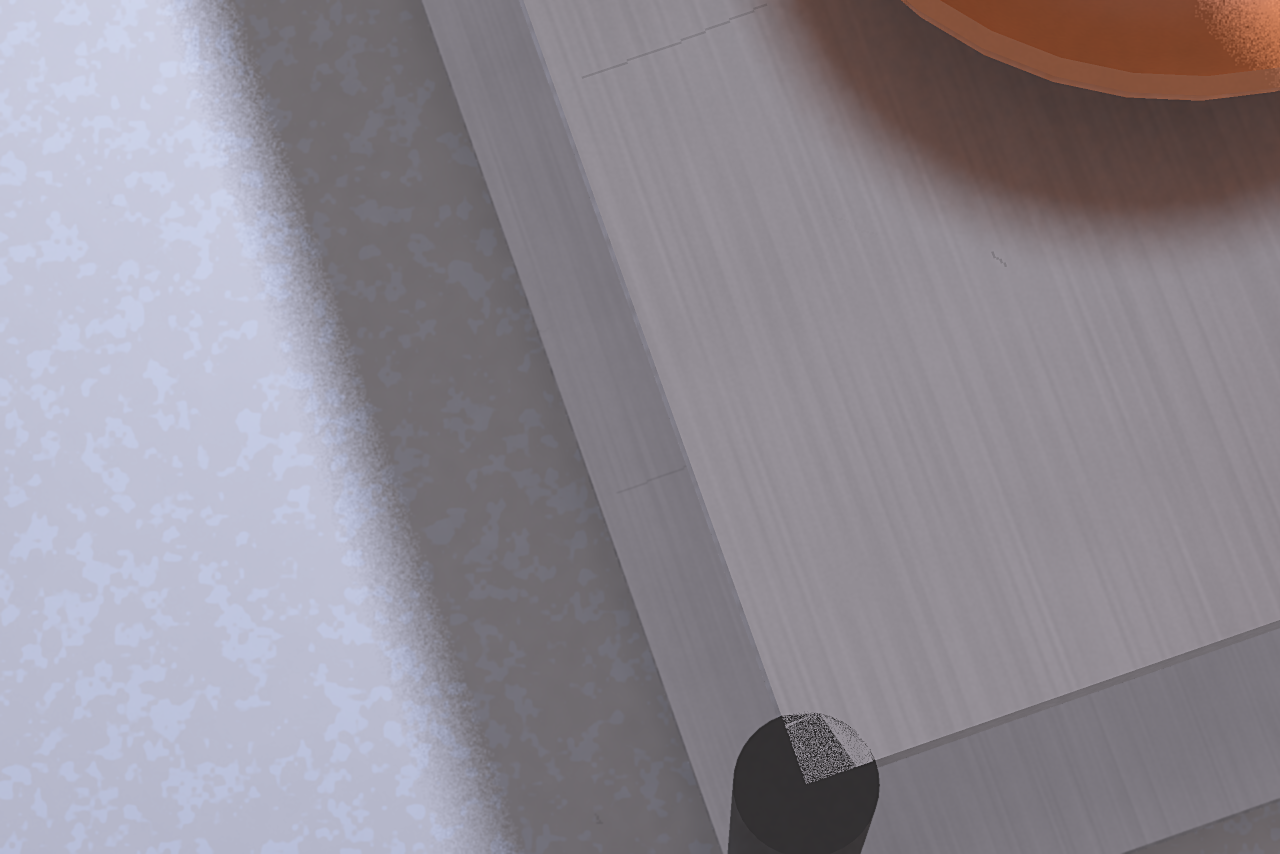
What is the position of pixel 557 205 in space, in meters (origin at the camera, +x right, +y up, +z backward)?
(-0.019, 0.052, -0.839)

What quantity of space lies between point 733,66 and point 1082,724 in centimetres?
29.2

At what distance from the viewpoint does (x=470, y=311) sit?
842mm

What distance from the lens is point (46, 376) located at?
2.755 feet

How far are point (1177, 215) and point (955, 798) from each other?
279 mm

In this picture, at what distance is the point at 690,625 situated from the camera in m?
0.814

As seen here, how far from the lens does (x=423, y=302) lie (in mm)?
843

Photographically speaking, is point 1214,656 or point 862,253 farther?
point 1214,656

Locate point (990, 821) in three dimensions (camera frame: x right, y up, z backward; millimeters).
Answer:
(78, -88, -802)

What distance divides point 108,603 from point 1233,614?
14.18 inches

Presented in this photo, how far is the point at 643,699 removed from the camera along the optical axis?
81.9cm

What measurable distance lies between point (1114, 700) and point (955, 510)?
0.922 ft

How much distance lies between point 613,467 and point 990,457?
0.950 feet

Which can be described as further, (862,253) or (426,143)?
(426,143)

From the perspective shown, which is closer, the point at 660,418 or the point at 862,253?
the point at 862,253

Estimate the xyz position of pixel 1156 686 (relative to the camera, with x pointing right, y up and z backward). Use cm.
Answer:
(11.6, -5.8, -80.9)

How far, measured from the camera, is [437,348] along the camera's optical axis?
84.0 centimetres

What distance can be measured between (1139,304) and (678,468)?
0.287 meters

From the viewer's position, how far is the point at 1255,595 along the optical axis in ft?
1.752

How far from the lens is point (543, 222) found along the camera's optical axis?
0.838 m

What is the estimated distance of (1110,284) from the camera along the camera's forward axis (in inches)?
21.52
